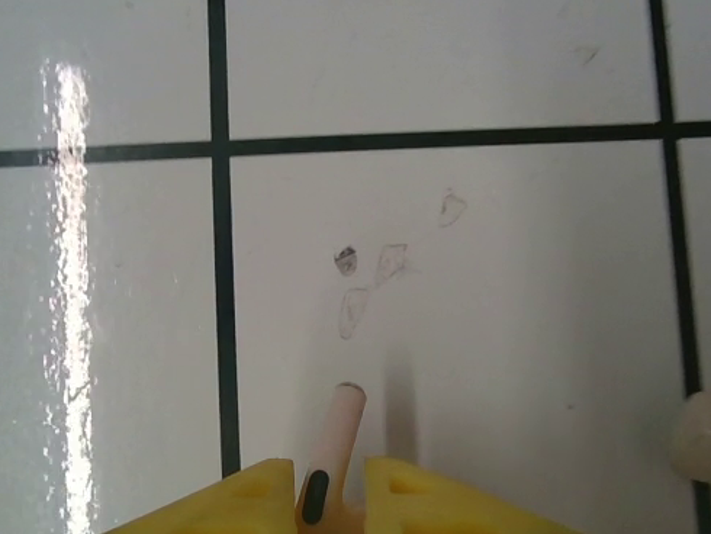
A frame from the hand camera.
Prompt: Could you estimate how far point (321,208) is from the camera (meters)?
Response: 0.125

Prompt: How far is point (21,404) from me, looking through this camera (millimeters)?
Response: 117

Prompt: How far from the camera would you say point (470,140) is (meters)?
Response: 0.129

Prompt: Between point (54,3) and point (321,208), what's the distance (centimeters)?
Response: 7.7

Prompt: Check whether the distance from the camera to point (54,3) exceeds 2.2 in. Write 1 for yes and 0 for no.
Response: 1

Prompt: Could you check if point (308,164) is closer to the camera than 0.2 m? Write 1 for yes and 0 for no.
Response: 1

